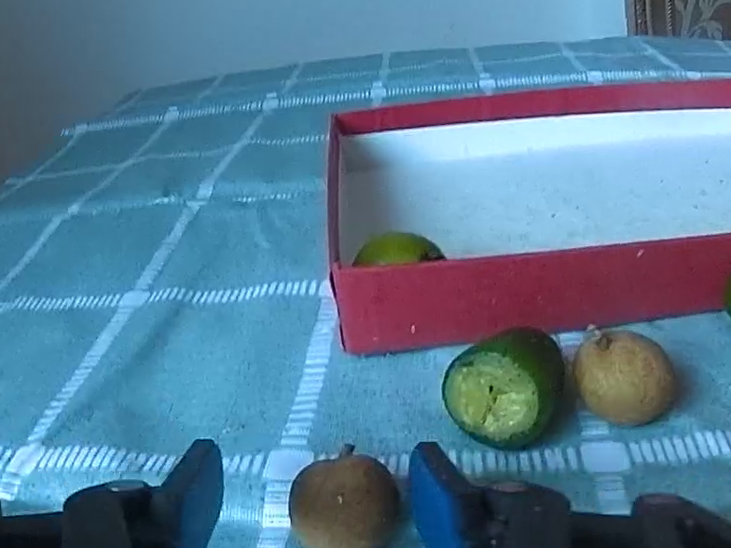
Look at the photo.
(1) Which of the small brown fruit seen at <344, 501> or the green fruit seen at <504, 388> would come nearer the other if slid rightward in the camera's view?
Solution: the small brown fruit
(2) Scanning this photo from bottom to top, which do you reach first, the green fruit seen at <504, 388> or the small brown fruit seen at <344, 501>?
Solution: the small brown fruit
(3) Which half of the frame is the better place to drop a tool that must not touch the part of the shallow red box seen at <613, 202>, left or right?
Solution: left
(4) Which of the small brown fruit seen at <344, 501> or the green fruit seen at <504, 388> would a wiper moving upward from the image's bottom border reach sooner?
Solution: the small brown fruit
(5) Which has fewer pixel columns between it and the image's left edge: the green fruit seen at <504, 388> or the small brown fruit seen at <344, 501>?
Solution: the small brown fruit
